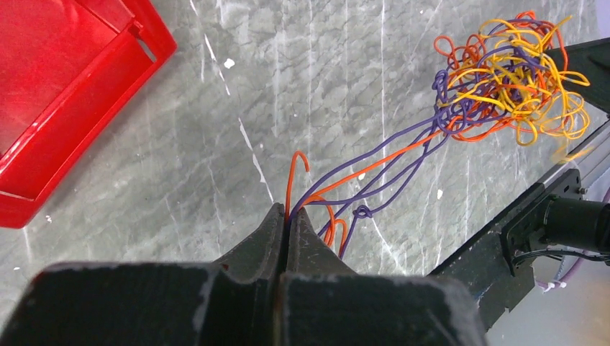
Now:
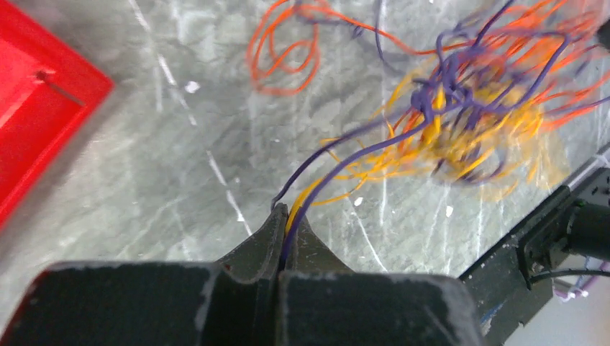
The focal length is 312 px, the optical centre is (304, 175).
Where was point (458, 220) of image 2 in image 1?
[448, 203]
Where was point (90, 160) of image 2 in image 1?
[144, 115]
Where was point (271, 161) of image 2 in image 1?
[289, 132]
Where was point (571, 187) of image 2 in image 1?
[545, 184]
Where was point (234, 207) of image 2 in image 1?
[258, 169]
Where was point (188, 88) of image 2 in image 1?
[225, 64]
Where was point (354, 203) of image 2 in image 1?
[358, 177]
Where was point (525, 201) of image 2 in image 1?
[506, 193]
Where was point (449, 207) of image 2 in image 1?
[439, 191]
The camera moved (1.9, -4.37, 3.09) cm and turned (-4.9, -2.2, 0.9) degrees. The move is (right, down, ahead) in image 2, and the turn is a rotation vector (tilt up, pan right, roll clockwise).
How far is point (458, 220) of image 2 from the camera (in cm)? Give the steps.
Same point in image 1: (448, 203)
Lens distortion: small
Without the rotation = (448, 203) rotated by (4.9, 2.2, -0.9) degrees = (462, 174)
Parallax in y = 174 - 220 = -46 px
Pixels from centre = 174 - 175 = -1 px
Depth = (focal length * move down - pixels from centre * move ahead) / parallax = (312 * (-4.37) - (-1) * 3.09) / (-46) = (-1363.44 - (-3.09)) / (-46) = -1360.35 / (-46) = 29.6 cm
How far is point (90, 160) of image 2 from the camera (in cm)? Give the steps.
Same point in image 1: (144, 115)
Lens distortion: small
Without the rotation = (144, 115) rotated by (4.9, 2.2, -0.9) degrees = (155, 91)
Parallax in y = 91 - 160 = -69 px
Pixels from centre = 91 - 175 = -84 px
Depth = (focal length * move down - pixels from centre * move ahead) / parallax = (312 * (-4.37) - (-84) * 3.09) / (-69) = (-1363.44 - (-259.56)) / (-69) = -1103.88 / (-69) = 16.0 cm
